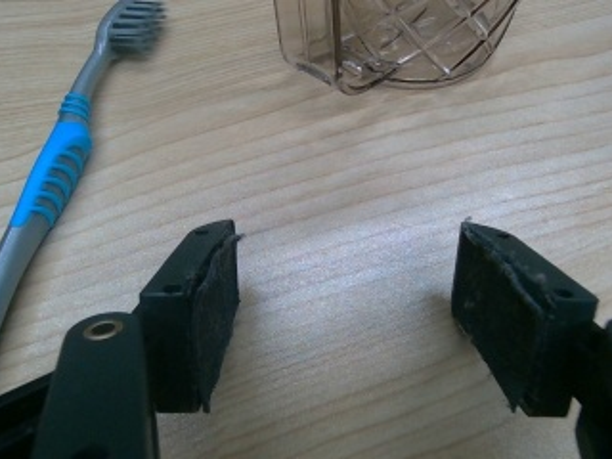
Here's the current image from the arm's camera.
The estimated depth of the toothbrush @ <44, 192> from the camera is 4.4 inches.
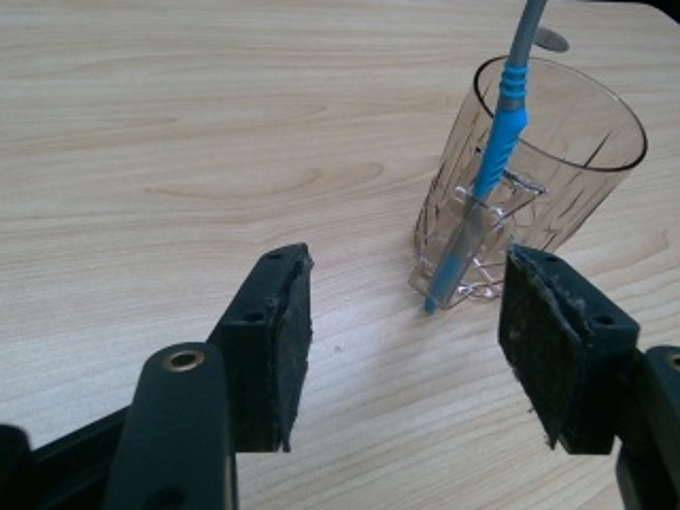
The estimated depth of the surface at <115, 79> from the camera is 11.8 inches.
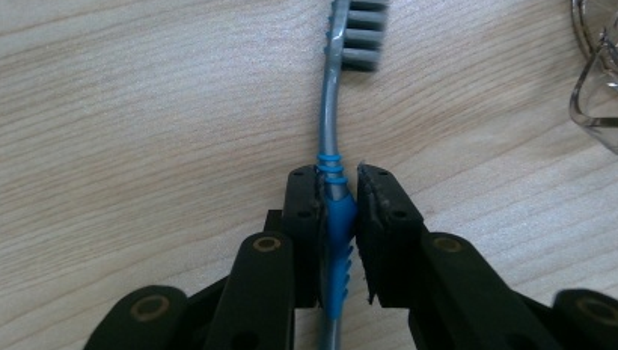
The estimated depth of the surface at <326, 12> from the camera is 4.2 inches.
